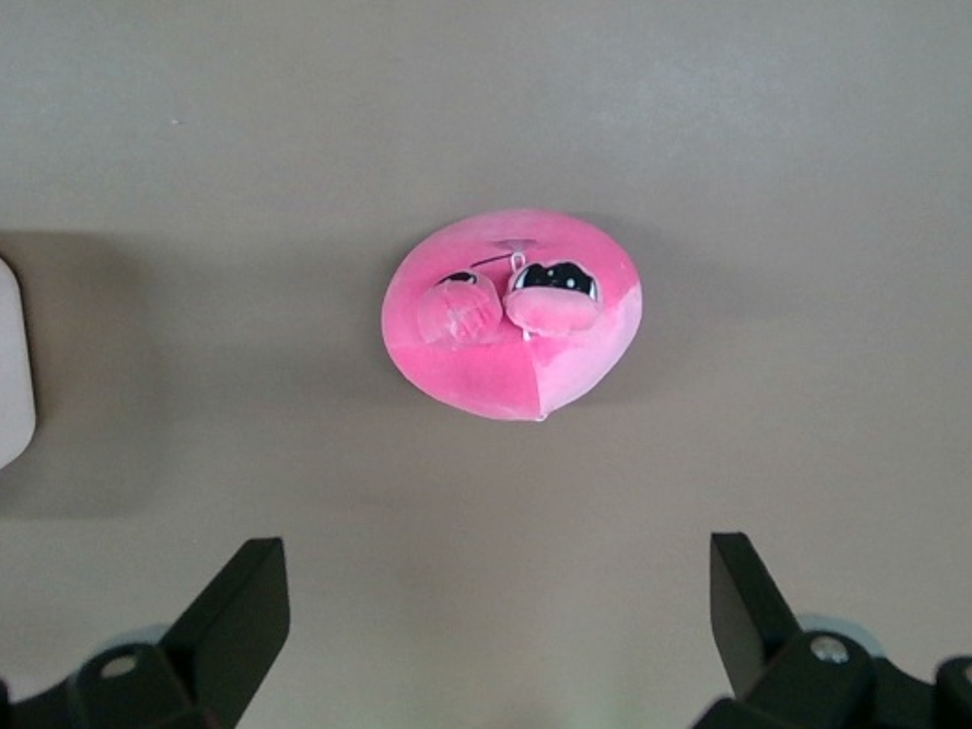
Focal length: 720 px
up or down in the cam view to aim at the toy located at (512, 310)
Up
Report the distance the toy located at (512, 310) lies ahead of the fingertips along the gripper's heading. Answer in cm.
25.5 centimetres
